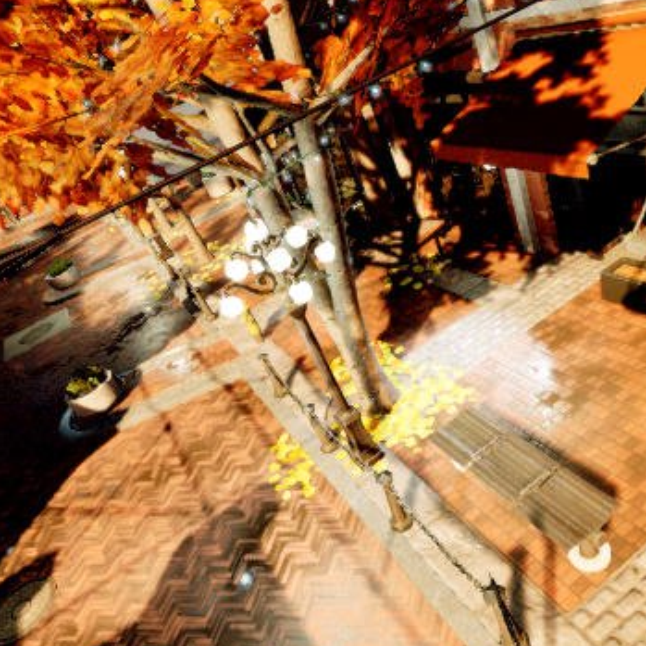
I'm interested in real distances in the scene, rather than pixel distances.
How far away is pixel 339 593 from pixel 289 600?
25.0 inches

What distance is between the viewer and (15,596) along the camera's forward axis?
353 inches

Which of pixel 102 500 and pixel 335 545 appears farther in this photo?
pixel 102 500

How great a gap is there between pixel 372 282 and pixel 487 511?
6854mm

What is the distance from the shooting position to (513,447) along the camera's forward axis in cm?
653

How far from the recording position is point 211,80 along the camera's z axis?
5.17m

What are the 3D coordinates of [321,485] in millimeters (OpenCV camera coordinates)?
(11, 2318, 8326)

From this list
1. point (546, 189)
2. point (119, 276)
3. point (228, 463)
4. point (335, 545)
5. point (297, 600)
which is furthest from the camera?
point (119, 276)

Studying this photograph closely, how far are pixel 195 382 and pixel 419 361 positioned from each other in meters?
4.79

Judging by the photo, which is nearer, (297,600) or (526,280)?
(297,600)

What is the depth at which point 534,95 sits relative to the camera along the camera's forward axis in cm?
782

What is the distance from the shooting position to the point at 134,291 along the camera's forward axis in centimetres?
1870

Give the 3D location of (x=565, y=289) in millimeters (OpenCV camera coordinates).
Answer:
(4124, -548, 9665)

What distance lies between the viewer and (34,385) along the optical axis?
15467 millimetres

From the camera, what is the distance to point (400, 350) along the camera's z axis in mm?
10065

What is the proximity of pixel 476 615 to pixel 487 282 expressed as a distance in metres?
6.53

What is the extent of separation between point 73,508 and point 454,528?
6.81m

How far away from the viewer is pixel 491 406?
318 inches

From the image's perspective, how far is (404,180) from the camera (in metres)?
14.2

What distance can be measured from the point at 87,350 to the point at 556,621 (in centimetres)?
1371

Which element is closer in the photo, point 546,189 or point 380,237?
point 546,189

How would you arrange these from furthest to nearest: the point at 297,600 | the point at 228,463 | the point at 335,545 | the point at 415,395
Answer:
1. the point at 228,463
2. the point at 415,395
3. the point at 335,545
4. the point at 297,600

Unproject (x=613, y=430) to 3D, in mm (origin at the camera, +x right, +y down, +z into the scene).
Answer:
(3569, 1321, 6876)
